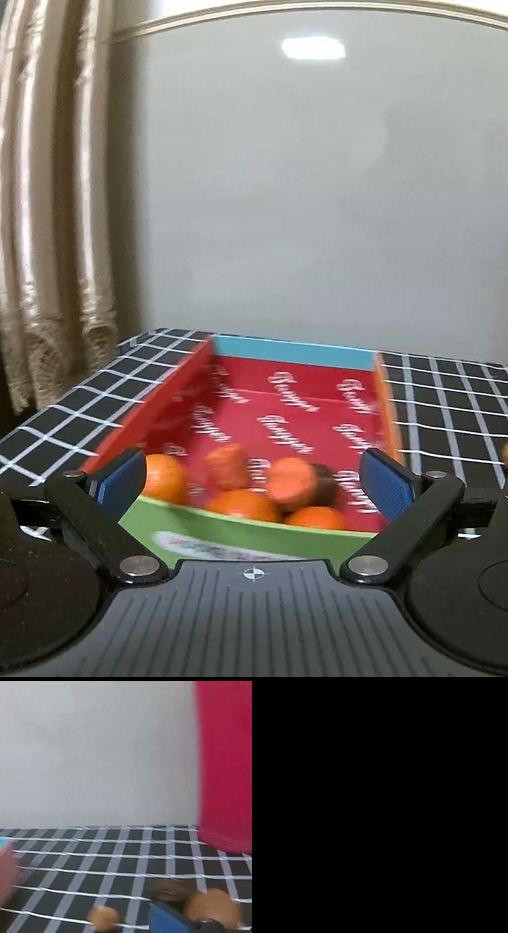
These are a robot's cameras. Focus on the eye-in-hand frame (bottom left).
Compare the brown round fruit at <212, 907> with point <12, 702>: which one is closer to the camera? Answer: It looks like the brown round fruit at <212, 907> is nearer.
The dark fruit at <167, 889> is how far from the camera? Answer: Maybe 26.6 cm.
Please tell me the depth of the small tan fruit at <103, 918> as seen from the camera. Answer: Somewhere near 23.7 cm.
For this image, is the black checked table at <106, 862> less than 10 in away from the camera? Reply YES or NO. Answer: NO.
